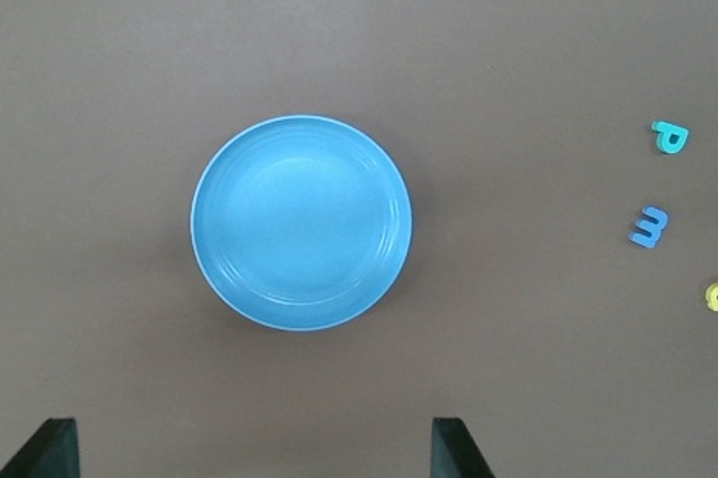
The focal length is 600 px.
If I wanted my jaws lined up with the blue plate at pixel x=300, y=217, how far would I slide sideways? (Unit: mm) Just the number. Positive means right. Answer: +16
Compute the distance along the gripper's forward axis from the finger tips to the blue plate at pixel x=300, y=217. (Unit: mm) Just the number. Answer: 393
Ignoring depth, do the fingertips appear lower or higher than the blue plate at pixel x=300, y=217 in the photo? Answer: lower
